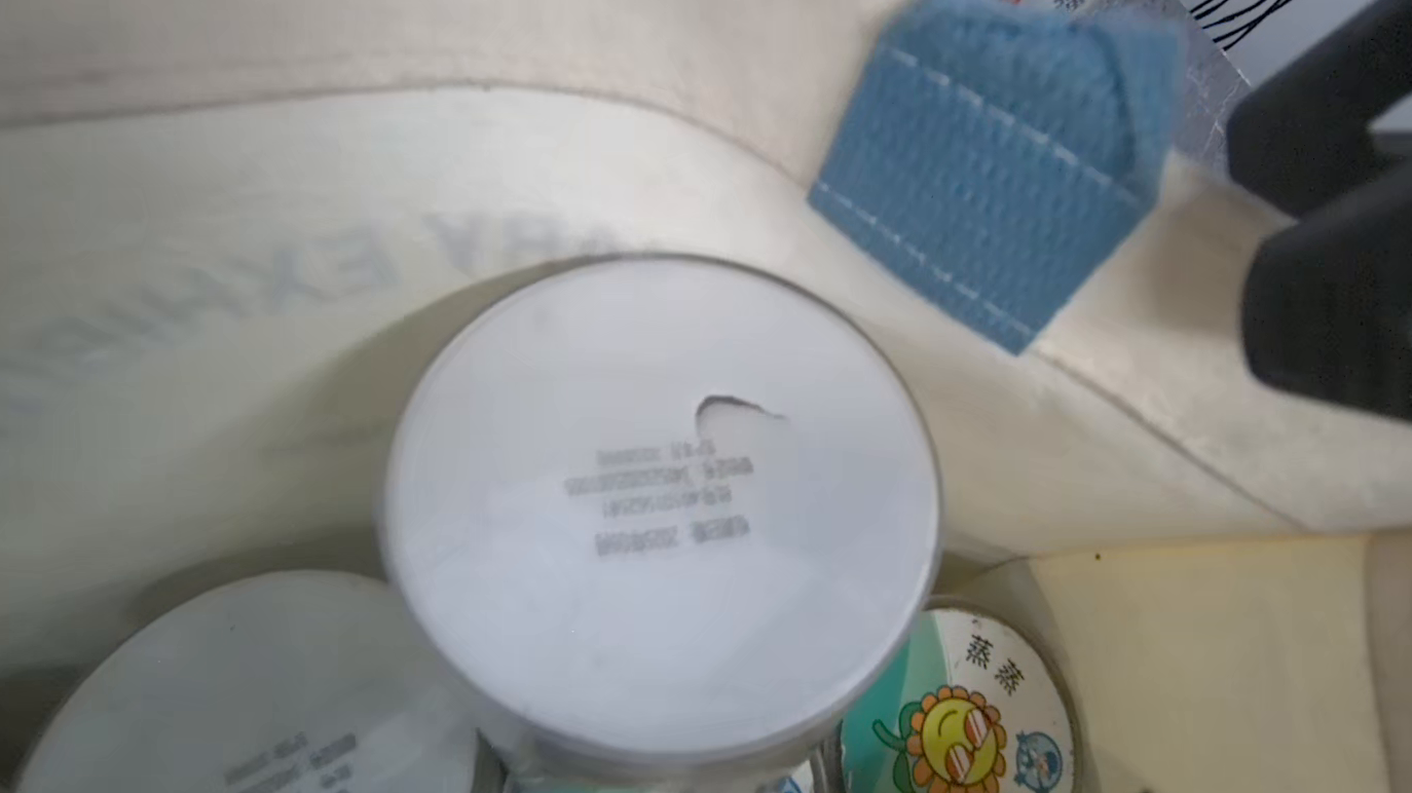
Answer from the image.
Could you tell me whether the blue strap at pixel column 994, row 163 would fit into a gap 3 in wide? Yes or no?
yes
